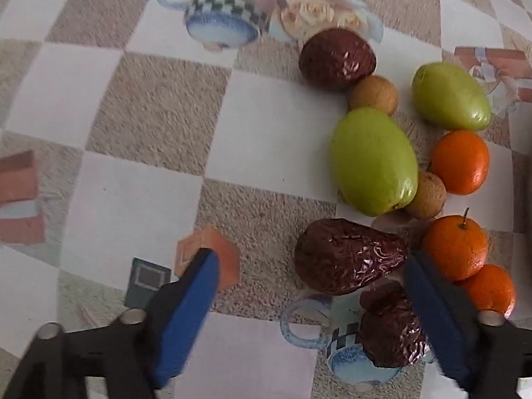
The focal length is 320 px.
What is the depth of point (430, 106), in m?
0.165
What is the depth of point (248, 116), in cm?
15.9
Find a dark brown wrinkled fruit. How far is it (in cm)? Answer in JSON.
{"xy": [339, 255], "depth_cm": 12.3}
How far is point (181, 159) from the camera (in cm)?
14.5
